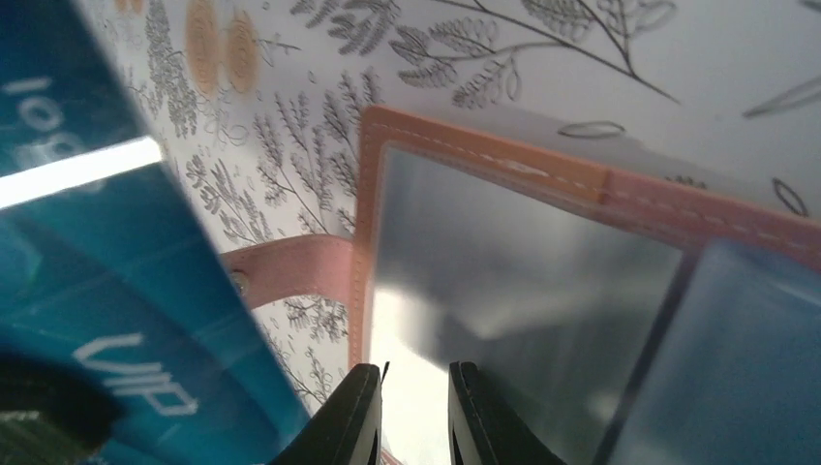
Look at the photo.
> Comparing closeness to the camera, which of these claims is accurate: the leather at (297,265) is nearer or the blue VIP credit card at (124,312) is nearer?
The blue VIP credit card is nearer
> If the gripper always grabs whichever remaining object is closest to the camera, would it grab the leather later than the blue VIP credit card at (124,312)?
Yes
